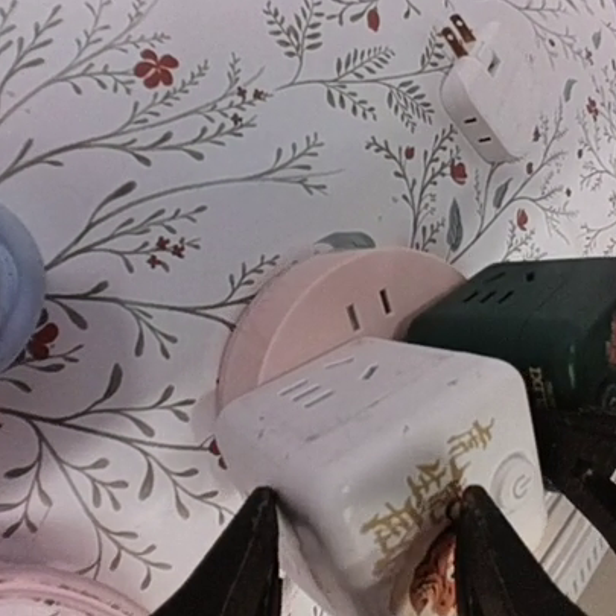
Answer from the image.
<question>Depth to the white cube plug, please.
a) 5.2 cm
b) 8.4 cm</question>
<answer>b)</answer>
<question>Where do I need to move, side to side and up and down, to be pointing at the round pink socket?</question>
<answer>left by 1.2 cm; up by 0.9 cm</answer>
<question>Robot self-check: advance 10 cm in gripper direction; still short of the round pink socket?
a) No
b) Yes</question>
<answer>a)</answer>
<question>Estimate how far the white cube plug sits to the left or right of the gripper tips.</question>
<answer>right by 0.3 cm</answer>
